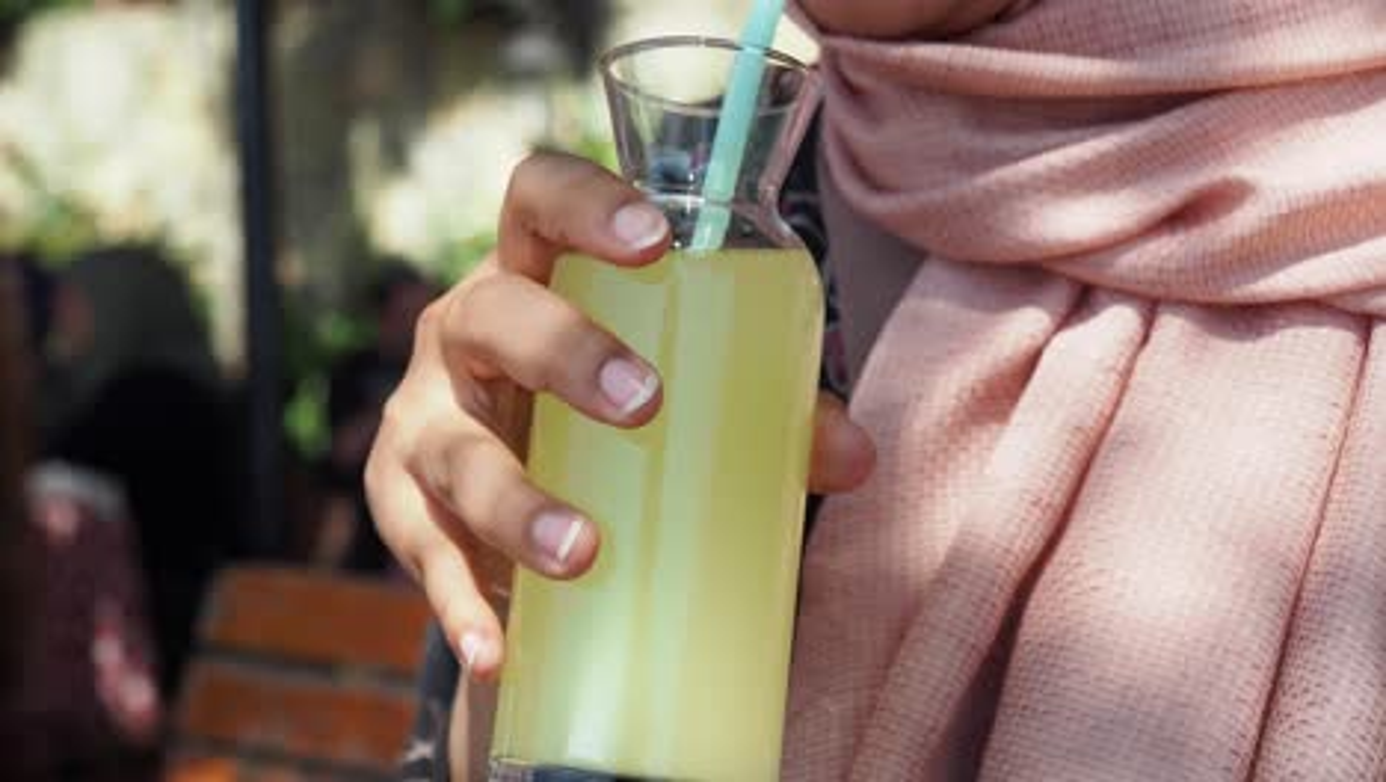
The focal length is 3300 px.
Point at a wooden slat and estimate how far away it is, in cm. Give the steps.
Pixel: (294, 715)
Endpoints: (185, 700), (407, 730)
Apparent size = sqrt((407 - 185)**2 + (730 - 700)**2) = 224 px
Real size ~ 26.0 cm
Depth = focal length * real size / apparent size = 3300 * 26.0 / 224 = 383.0 cm
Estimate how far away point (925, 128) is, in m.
2.21
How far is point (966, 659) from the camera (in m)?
2.08
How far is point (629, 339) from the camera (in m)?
1.98
